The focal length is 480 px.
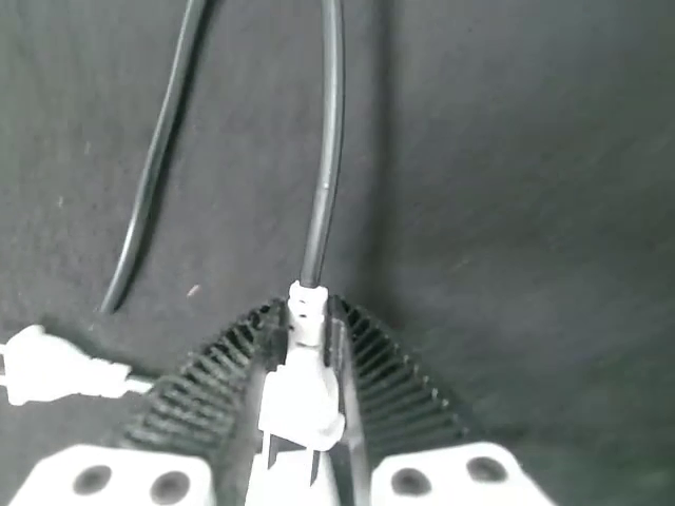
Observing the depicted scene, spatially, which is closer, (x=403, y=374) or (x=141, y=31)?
(x=403, y=374)

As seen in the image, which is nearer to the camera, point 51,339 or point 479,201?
point 479,201

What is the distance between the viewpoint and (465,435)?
8.5cm

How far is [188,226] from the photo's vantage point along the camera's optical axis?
0.152 m

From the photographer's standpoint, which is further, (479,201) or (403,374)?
(479,201)

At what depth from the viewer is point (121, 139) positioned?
146 mm

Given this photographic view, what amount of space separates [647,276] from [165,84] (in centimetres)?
14.7

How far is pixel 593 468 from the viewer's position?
0.507 feet

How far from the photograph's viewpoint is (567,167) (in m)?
0.128

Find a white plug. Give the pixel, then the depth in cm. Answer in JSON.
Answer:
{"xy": [303, 393], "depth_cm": 13.4}

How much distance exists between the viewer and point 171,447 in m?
0.081

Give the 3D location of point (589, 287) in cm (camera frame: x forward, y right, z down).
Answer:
(13.7, 7.3, 1.2)

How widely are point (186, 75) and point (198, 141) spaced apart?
0.019 metres

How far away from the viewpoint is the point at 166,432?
83 mm

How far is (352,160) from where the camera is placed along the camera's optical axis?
13.6 centimetres

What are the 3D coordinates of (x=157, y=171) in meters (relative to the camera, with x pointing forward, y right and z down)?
(0.148, -0.053, -0.023)

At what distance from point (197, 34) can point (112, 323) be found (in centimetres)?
10.1
